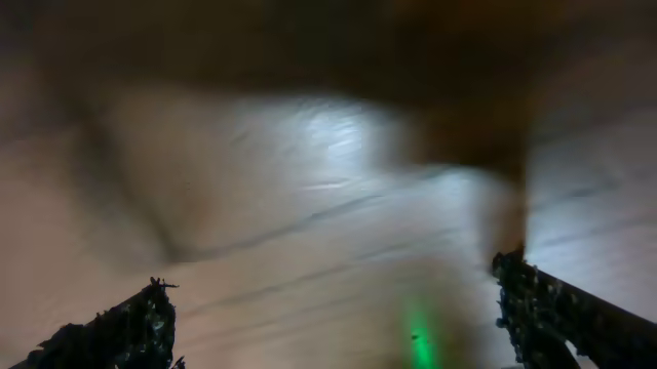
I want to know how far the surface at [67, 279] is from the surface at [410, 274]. About 12.2 centimeters
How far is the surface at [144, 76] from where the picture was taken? About 6.7 centimeters
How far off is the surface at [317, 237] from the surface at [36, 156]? About 7.4 centimeters
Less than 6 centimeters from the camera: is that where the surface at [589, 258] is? No
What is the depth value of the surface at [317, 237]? About 9.3 centimeters
